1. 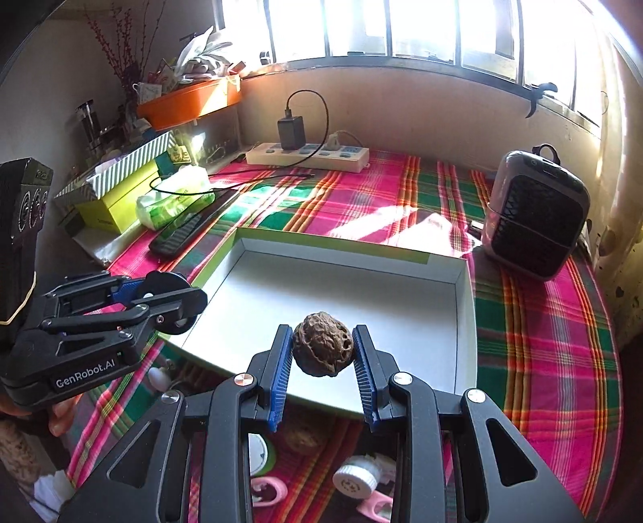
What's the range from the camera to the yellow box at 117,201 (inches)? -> 13.3 inches
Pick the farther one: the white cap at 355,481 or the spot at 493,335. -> The spot at 493,335
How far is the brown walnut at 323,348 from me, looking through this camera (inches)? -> 4.0 inches
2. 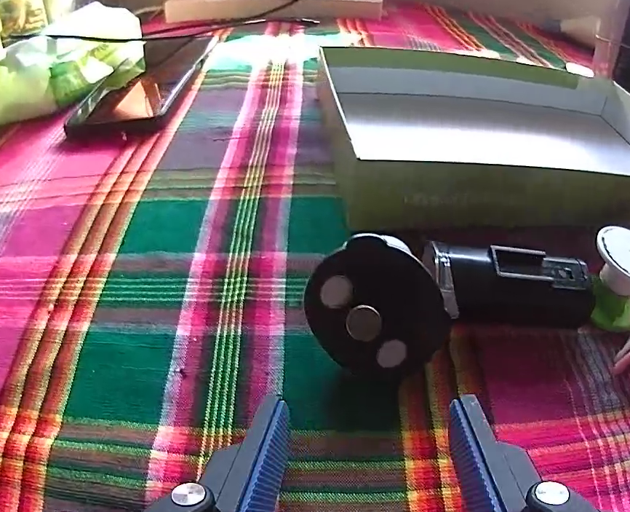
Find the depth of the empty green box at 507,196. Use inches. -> 7.2 inches
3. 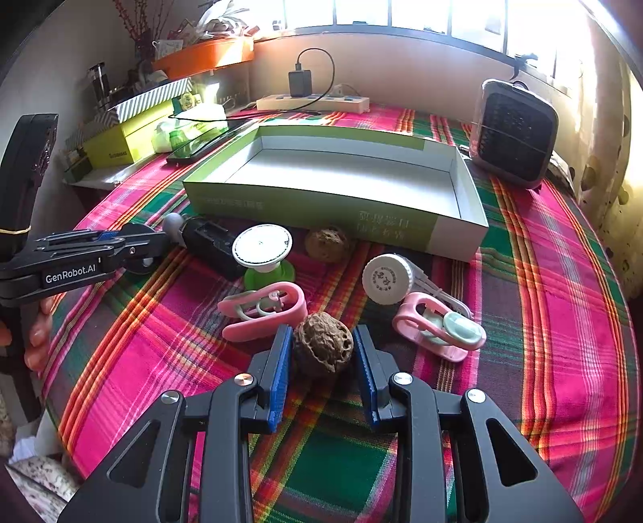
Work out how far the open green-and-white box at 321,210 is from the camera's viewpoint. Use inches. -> 6.5 inches
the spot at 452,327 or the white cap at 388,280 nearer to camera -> The spot at 452,327
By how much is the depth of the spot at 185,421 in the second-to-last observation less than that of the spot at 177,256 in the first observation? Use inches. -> 6.5 inches
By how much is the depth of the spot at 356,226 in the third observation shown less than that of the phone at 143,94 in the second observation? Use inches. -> 5.0 inches
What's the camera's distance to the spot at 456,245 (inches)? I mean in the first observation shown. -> 10.5 inches
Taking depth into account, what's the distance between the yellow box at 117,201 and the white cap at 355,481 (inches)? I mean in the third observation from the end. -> 20.8 inches
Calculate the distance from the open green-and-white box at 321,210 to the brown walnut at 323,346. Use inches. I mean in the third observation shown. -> 3.8 inches
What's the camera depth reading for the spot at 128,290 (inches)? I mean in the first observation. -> 5.2 inches
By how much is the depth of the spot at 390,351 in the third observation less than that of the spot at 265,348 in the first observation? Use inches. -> 2.9 inches
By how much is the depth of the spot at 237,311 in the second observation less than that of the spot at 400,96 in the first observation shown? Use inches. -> 9.2 inches
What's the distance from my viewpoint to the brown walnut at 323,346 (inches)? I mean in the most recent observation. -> 4.0 inches
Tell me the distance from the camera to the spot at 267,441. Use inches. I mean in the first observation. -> 5.5 inches
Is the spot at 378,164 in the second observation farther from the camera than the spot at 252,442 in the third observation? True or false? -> True
